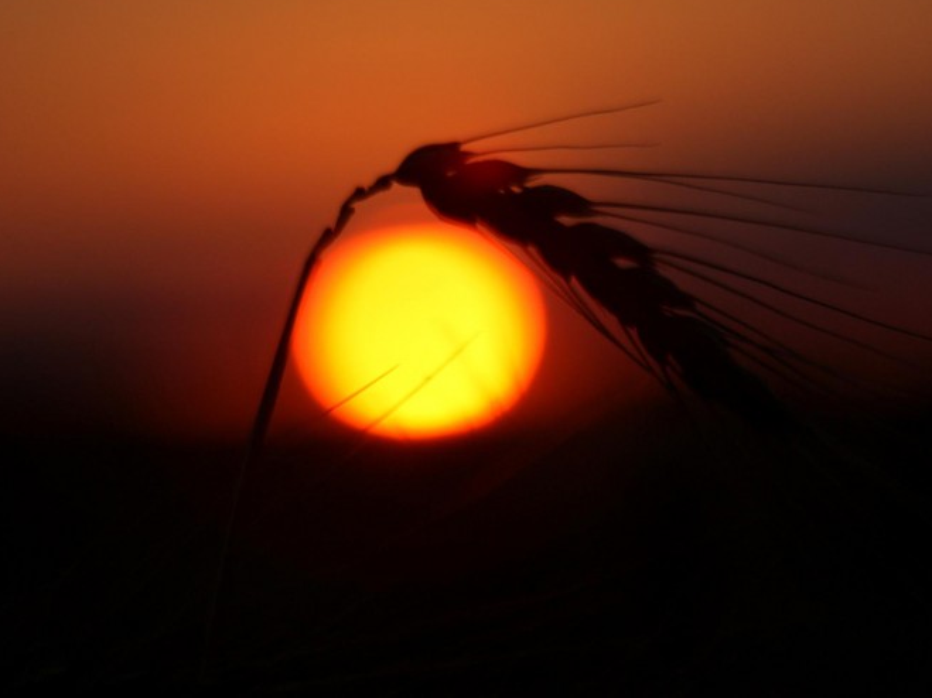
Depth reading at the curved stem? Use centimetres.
36 centimetres.
